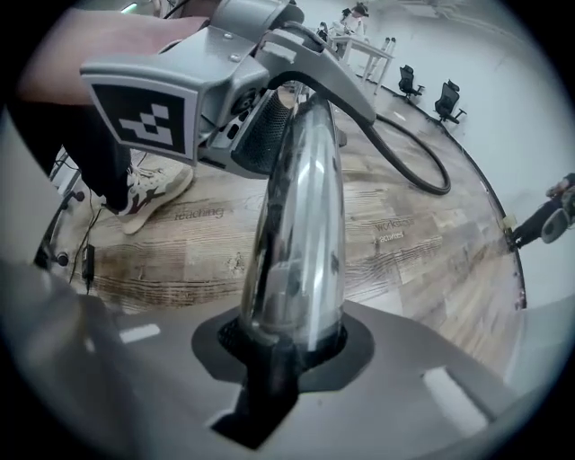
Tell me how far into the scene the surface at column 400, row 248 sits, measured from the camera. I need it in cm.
32.9 centimetres
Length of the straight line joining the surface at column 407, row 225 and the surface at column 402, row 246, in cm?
9.1 centimetres
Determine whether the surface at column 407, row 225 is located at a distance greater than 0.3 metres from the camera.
yes
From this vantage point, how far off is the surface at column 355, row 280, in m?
0.284 metres
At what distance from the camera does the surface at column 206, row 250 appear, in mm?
284 millimetres
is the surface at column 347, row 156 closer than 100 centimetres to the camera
yes
